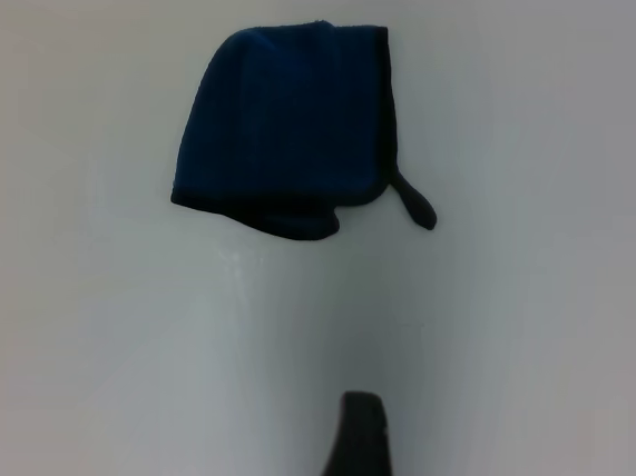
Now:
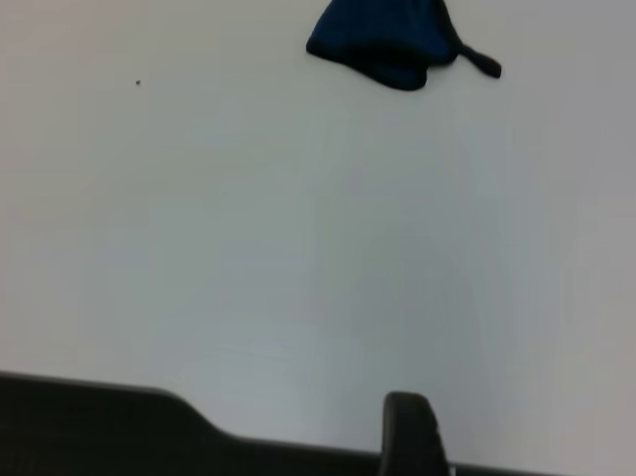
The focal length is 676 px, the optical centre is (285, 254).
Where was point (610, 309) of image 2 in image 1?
[563, 463]
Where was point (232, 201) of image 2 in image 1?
[122, 340]
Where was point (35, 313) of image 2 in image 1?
out of view
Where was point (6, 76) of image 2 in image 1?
out of view
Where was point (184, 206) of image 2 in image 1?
[60, 349]
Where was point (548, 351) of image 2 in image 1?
out of view
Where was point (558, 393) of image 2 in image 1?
out of view
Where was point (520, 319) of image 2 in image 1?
out of view
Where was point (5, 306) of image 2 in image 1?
out of view
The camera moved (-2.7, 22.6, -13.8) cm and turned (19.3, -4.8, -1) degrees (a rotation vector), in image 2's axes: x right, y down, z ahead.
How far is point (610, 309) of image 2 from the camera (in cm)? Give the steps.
In image 1: (563, 463)
Lens distortion: small
With the camera's turn undone = (563, 463) rotated by (-19.3, 4.8, 1) degrees = (688, 779)
Shift in y = 779 − 309 = 470 px
Pixels from centre = 779 − 254 = 525 px
Depth = (focal length × move down − pixels from centre × move ahead) ÷ shift = (676 × 22.6 − 525 × (-13.8)) ÷ 470 = (15277.6 − (-7245)) ÷ 470 = 22522.6 ÷ 470 = 47.9 cm
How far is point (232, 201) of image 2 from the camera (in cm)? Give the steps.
In image 1: (122, 340)
Lens distortion: small
With the camera's turn undone = (122, 340) rotated by (-19.3, 4.8, 1) degrees = (164, 585)
Shift in y = 585 − 201 = 384 px
Pixels from centre = 585 − 254 = 331 px
Depth = (focal length × move down − pixels from centre × move ahead) ÷ shift = (676 × 22.6 − 331 × (-13.8)) ÷ 384 = (15277.6 − (-4567.8)) ÷ 384 = 19845.4 ÷ 384 = 51.7 cm
